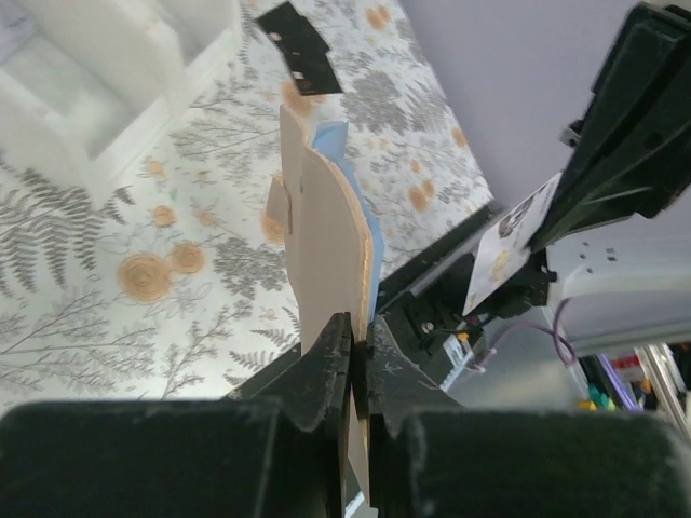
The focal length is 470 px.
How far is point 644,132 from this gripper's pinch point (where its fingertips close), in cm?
18.0

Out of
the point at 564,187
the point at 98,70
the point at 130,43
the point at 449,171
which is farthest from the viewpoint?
the point at 449,171

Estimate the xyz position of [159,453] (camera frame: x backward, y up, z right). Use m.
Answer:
(-0.032, -0.013, -0.013)

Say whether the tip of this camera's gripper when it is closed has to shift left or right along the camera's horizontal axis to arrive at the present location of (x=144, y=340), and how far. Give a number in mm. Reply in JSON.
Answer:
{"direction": "left", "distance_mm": 154}

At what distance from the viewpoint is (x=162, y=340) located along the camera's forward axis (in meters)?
0.360

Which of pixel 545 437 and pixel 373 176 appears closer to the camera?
pixel 545 437

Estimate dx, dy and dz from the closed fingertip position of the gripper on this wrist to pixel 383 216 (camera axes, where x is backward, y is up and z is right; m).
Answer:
(-0.445, 0.075, 0.046)

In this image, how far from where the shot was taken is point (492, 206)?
2.725ft

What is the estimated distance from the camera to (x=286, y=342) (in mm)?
437

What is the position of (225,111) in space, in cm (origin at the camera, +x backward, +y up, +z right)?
(-47.0, 14.7, -12.0)

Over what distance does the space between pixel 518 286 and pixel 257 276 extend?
0.288 meters

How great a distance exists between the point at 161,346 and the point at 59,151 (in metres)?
0.153

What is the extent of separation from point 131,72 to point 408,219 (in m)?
0.375

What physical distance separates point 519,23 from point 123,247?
694mm

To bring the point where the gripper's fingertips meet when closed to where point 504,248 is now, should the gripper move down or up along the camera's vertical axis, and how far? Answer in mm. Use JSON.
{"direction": "up", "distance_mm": 26}

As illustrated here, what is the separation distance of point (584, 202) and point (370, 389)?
0.209 metres

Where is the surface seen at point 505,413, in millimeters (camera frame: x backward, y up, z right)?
(-33, -11, 12)

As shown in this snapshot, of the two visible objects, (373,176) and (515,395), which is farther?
(515,395)

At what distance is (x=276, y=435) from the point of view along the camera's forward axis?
0.123ft

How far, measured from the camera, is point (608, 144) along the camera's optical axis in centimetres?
23.5

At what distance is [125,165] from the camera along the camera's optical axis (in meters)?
0.349

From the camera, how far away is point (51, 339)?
311 millimetres

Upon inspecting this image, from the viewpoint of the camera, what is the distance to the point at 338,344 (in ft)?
0.360

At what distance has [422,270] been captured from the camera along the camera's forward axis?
2.042ft

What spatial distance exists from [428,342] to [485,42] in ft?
1.741

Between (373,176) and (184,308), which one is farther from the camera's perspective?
(373,176)

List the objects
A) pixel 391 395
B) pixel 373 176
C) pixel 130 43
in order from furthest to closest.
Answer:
pixel 373 176 > pixel 130 43 > pixel 391 395
